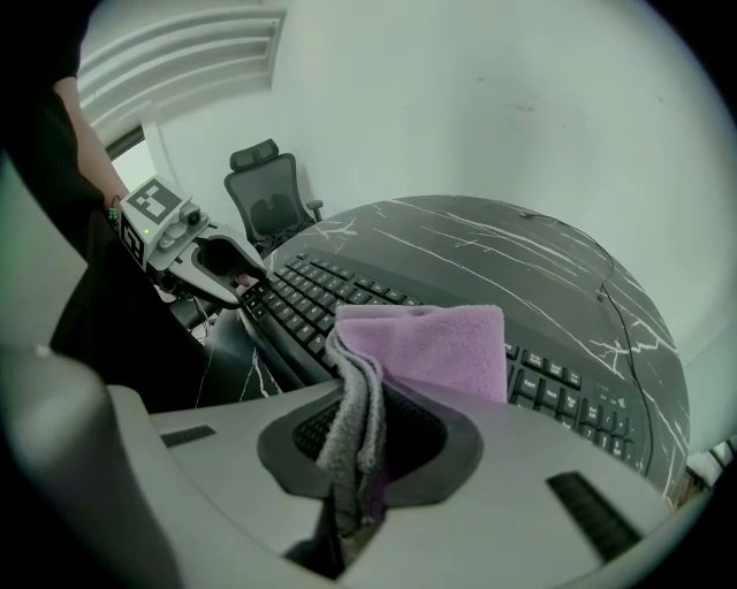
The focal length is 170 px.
1. what is distance of the pink cloth at pixel column 432, row 345 to the camera
Reply in plain English.
I'd say 107mm.
2. I'd like to know the distance between the pink cloth at pixel column 432, row 345 and the spot at column 317, row 146. Reply in plain English.
Estimated: 1288mm.
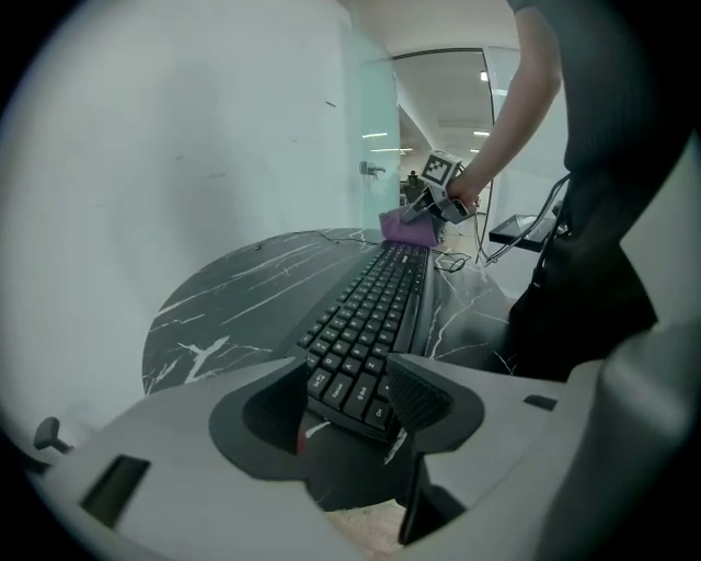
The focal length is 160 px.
3. what is distance of the keyboard at pixel column 374, row 318 to the camera
Reply in plain English.
I'd say 204mm.
4. I'd like to know the distance between the keyboard at pixel column 374, row 318 and the spot at column 353, row 420. Reply in plain English.
Estimated: 119mm.
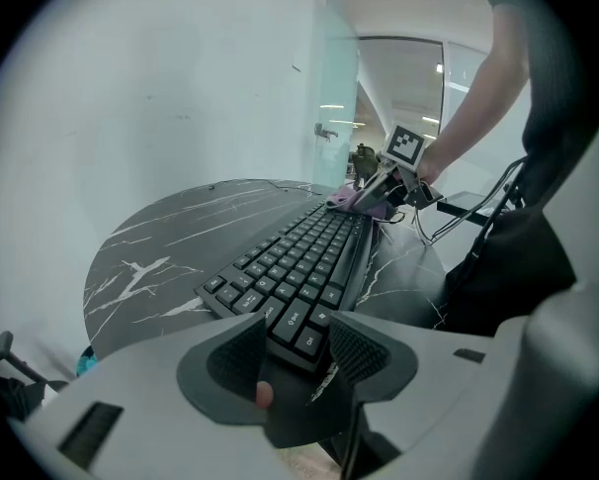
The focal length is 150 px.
5. what is distance of the spot at column 358, row 321 to the camera
Reply in plain English.
I'd say 90mm.
6. I'd like to know the distance between the spot at column 253, row 136 and the spot at column 327, row 351. Reply in plain English.
Estimated: 850mm.
